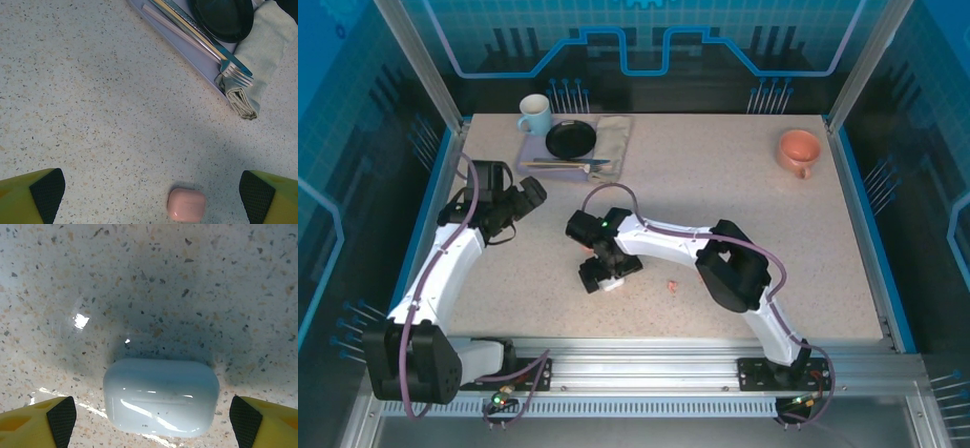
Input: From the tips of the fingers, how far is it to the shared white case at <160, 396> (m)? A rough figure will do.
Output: That's about 0.01 m.
